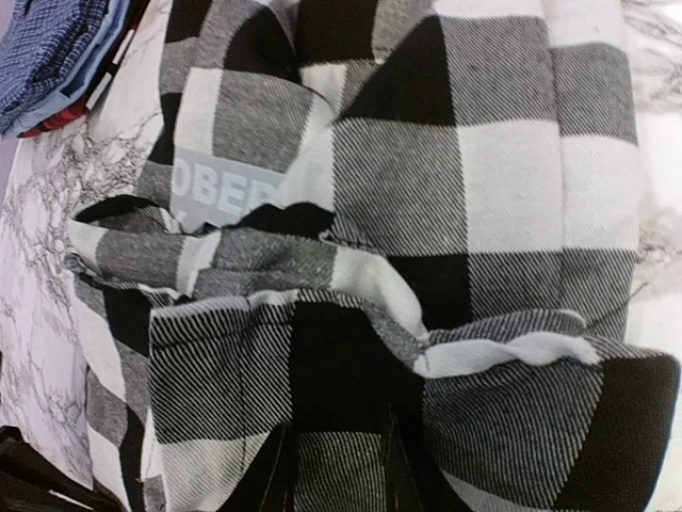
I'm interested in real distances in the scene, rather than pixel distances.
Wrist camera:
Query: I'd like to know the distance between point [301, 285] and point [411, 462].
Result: 0.050 metres or so.
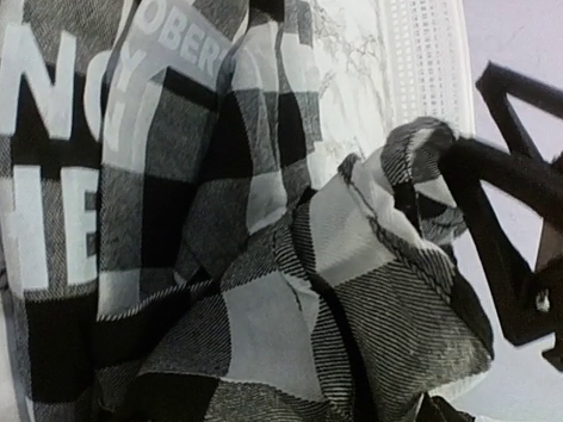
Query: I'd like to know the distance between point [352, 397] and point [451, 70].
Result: 0.452 metres or so.
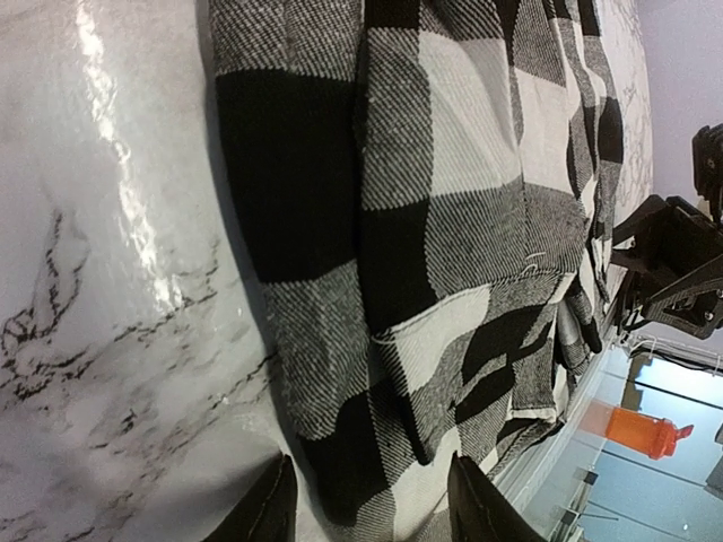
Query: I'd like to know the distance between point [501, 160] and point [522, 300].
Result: 0.057 metres or so.
